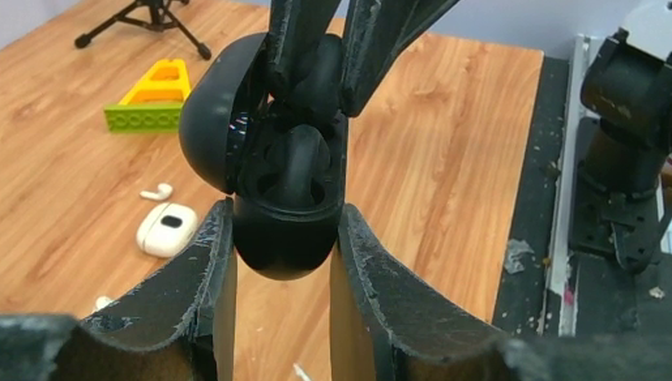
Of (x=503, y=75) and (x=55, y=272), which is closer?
(x=55, y=272)

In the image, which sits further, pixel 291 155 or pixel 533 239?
pixel 533 239

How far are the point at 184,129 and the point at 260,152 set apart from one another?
17 millimetres

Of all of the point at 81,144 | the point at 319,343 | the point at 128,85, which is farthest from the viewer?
the point at 128,85

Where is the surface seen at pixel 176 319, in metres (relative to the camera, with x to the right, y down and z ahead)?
(-0.022, 0.017, 0.077)

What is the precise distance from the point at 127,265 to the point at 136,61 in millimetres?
353

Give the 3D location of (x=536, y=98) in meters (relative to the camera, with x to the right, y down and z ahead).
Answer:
(0.237, -0.111, 0.683)

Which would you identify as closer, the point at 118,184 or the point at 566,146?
the point at 118,184

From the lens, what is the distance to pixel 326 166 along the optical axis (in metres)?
0.13

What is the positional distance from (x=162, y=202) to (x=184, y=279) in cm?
45.9

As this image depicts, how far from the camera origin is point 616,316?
451 millimetres

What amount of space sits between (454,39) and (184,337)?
30.21 inches

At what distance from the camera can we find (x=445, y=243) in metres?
0.50

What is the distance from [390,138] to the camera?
2.002 feet

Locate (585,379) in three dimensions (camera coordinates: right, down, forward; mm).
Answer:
(14, 11, 35)

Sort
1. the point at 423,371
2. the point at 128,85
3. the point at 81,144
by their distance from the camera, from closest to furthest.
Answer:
the point at 423,371
the point at 81,144
the point at 128,85

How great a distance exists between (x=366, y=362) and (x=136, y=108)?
0.57 meters

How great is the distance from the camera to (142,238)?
0.48 meters

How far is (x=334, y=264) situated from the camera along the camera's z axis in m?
0.12

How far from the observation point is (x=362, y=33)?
0.456 ft

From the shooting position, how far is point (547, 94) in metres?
0.69

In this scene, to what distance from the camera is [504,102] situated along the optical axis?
26.25 inches

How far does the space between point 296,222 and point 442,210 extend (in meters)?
0.43
